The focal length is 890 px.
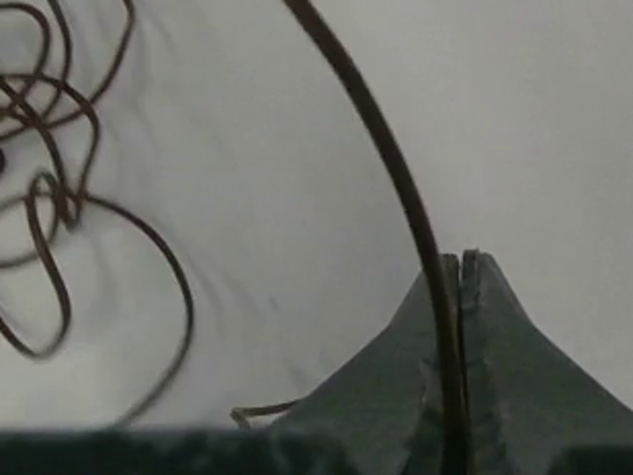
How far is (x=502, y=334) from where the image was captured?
104mm

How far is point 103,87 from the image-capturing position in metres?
0.213

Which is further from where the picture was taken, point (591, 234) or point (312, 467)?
point (591, 234)

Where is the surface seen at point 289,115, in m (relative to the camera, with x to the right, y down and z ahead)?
(-0.007, -0.031, 0.217)

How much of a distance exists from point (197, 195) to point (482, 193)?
0.070 m

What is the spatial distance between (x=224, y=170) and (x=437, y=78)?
58mm

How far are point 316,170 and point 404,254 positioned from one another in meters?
0.030

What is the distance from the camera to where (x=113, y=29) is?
0.705 feet

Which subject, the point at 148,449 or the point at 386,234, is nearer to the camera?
the point at 148,449

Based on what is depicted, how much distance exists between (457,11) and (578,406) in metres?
0.162

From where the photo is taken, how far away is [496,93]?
0.223 metres

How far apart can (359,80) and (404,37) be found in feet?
0.055

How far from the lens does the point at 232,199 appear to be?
0.214 meters

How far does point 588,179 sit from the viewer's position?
0.224 meters

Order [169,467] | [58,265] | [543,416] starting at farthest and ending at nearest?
[58,265] → [543,416] → [169,467]

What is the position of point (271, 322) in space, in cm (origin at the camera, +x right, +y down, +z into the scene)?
(-1.0, 1.9, 21.3)

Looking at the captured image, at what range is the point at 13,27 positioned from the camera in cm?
21.3

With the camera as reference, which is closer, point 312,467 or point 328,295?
point 312,467

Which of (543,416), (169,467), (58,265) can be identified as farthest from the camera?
(58,265)

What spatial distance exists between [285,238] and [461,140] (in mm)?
51

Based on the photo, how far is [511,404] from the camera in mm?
83

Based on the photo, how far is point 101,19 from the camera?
215mm

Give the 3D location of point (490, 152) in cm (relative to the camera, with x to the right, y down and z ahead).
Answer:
(4.4, -2.2, 22.2)
